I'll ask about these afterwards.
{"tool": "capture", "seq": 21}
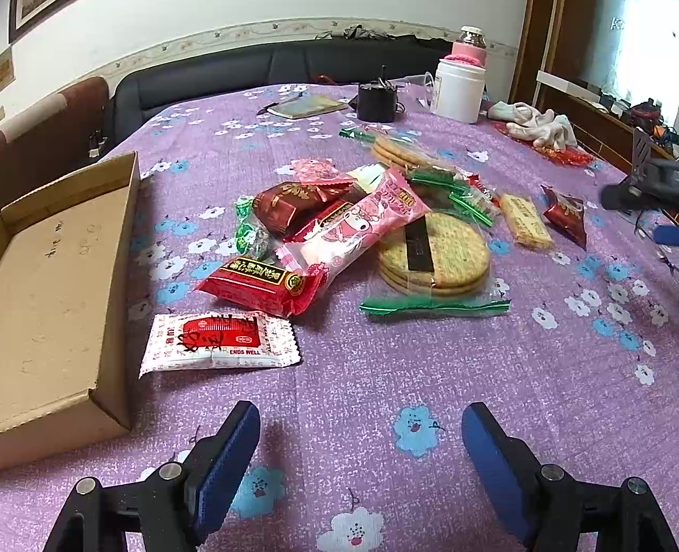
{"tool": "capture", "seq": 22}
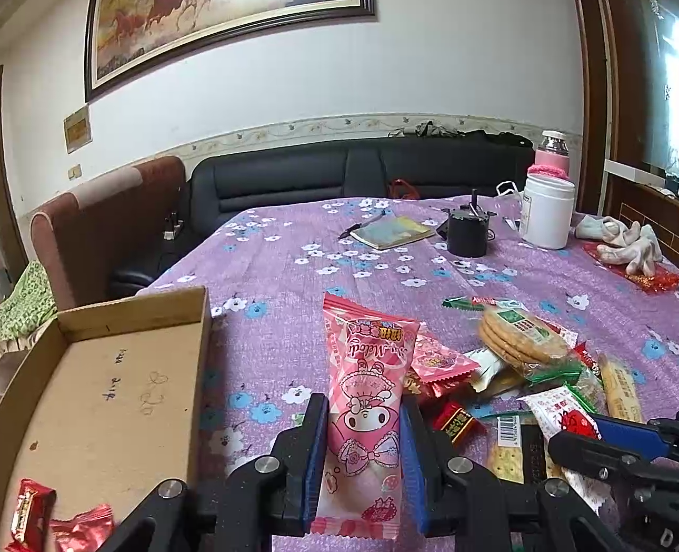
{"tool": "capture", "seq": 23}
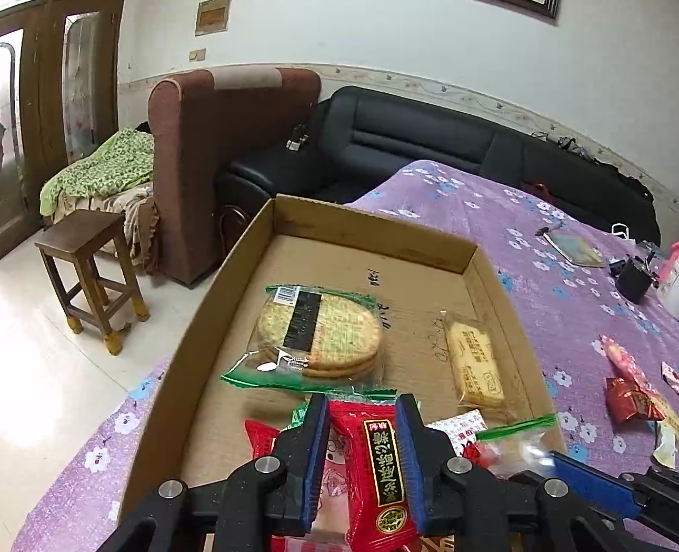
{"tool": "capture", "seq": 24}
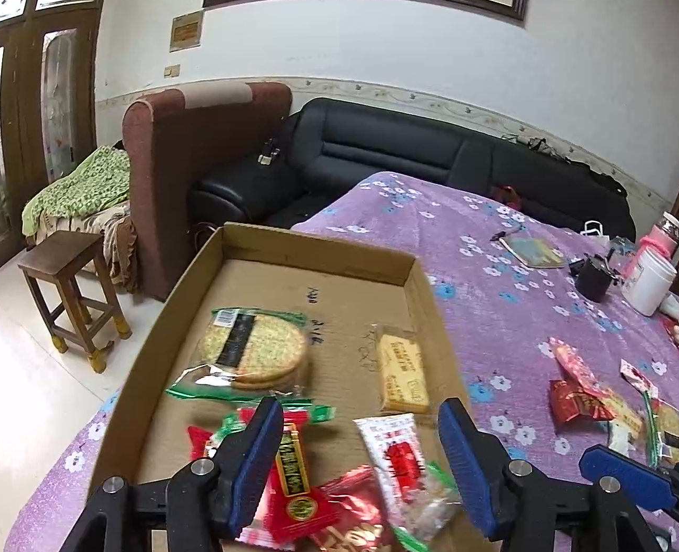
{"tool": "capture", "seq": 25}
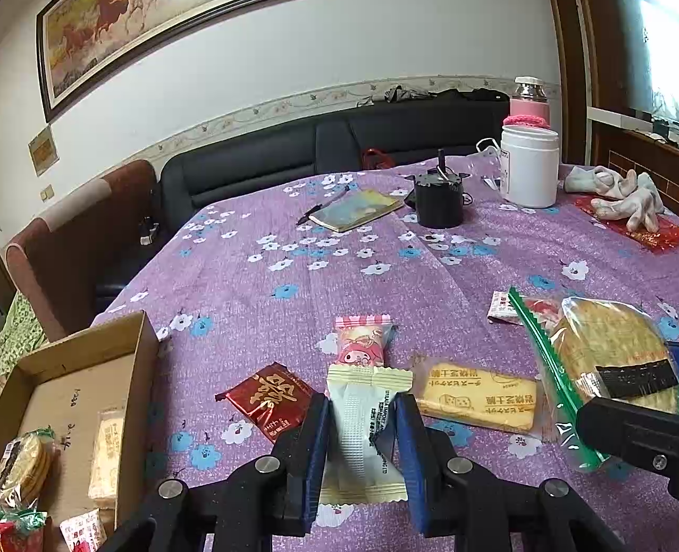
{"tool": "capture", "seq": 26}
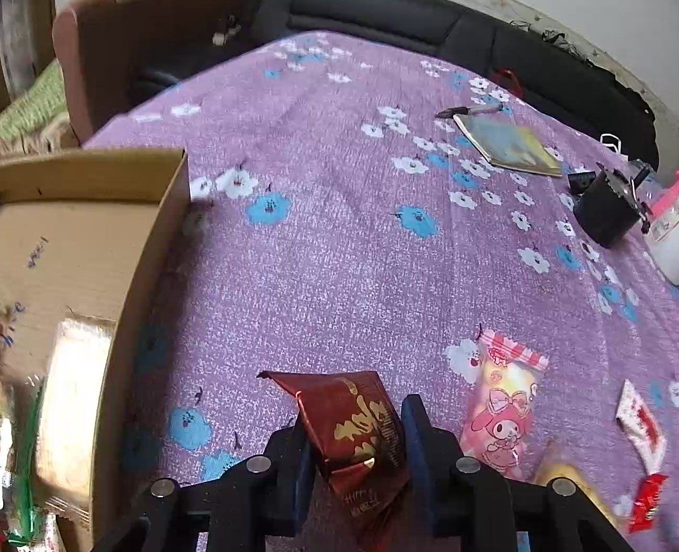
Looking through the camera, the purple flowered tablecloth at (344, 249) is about 0.17 metres away.
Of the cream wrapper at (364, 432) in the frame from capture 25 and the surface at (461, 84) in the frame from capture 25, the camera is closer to the cream wrapper at (364, 432) in the frame from capture 25.
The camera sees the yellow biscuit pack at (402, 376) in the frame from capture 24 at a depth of 0.22 metres.
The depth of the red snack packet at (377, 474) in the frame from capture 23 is 0.10 metres.
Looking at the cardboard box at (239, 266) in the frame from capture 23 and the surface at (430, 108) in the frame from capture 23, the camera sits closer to the cardboard box at (239, 266) in the frame from capture 23.
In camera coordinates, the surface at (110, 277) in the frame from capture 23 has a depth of 1.34 metres.
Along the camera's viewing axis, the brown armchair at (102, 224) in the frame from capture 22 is 1.07 metres out.
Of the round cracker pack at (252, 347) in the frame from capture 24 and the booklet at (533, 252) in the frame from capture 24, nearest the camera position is the round cracker pack.
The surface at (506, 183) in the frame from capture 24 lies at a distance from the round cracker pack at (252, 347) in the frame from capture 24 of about 1.45 metres.
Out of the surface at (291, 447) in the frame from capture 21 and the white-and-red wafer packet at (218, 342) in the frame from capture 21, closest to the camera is the surface at (291, 447) in the frame from capture 21.
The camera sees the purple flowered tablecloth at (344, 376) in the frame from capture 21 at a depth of 0.14 metres.
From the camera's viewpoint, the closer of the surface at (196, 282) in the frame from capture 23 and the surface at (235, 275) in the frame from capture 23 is the surface at (235, 275) in the frame from capture 23.
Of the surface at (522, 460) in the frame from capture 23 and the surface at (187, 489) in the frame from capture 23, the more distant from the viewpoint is the surface at (522, 460) in the frame from capture 23.
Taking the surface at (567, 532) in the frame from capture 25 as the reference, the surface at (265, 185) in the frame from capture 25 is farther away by 1.34 metres.
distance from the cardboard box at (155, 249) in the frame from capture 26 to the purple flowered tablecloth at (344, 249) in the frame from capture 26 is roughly 0.09 metres
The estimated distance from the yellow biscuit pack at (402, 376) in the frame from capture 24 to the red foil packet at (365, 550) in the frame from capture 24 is 0.13 metres.
